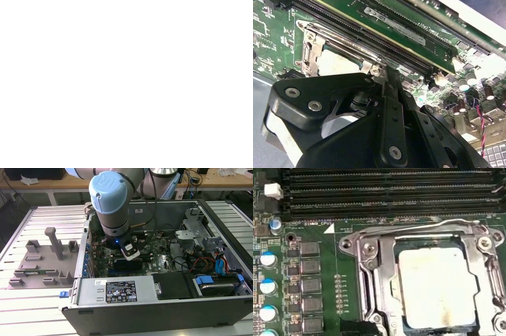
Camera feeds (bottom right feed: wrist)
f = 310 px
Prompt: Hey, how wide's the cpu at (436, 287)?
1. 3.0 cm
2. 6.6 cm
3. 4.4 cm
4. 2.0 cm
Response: 3. 4.4 cm

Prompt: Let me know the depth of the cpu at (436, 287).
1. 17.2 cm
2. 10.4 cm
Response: 1. 17.2 cm

